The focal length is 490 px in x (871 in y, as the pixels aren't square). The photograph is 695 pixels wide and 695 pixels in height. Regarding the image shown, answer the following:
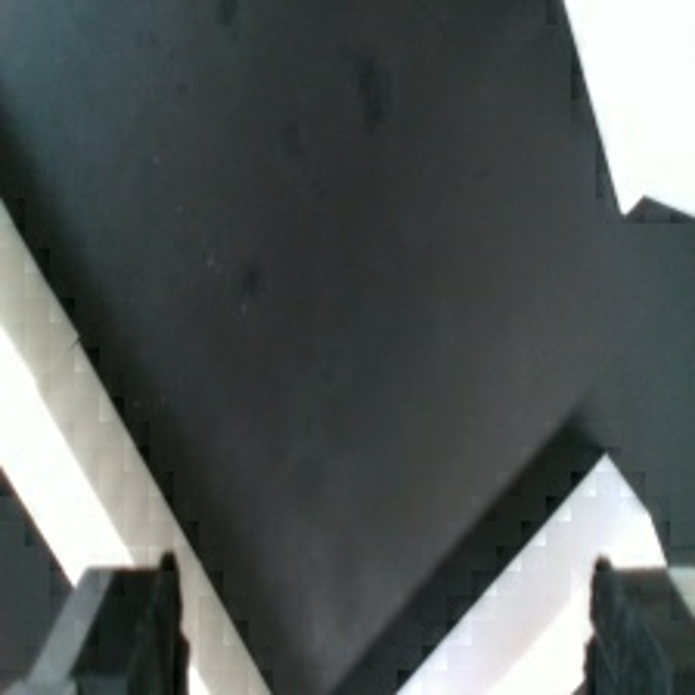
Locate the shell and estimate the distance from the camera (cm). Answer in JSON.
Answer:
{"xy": [94, 404], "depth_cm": 18.3}

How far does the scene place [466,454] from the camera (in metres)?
0.204

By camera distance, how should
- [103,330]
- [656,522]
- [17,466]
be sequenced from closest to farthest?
[17,466]
[103,330]
[656,522]

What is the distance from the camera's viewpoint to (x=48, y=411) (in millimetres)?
161

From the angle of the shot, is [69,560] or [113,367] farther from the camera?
[113,367]

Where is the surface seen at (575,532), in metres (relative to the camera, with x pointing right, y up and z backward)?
(0.090, -0.043, -0.198)

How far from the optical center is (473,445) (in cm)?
20.3

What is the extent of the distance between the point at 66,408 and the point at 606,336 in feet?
0.668

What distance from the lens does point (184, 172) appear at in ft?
0.591

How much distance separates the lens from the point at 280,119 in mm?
179

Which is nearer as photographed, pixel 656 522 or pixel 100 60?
pixel 100 60

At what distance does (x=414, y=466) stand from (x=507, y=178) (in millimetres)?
74

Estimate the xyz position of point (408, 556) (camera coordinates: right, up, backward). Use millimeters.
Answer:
(24, -52, -210)

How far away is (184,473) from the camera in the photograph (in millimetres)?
199

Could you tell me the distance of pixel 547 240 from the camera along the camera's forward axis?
0.627 feet

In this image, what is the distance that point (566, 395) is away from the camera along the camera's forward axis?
202 millimetres

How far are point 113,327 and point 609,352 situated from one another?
0.196 metres

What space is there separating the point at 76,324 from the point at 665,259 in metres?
0.230
